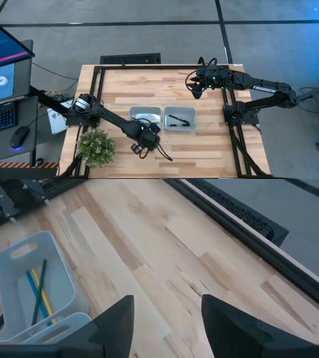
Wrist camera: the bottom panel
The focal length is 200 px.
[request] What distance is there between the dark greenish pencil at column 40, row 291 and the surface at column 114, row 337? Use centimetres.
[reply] 41.8 cm or so.
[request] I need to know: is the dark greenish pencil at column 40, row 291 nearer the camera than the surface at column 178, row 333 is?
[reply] No.
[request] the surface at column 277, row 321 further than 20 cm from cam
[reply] Yes.
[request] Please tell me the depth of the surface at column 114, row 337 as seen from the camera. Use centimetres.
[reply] Maybe 6.6 cm.
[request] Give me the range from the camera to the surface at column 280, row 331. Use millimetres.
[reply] Approximately 66 mm.
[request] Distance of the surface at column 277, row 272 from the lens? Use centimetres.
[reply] About 39.0 cm.
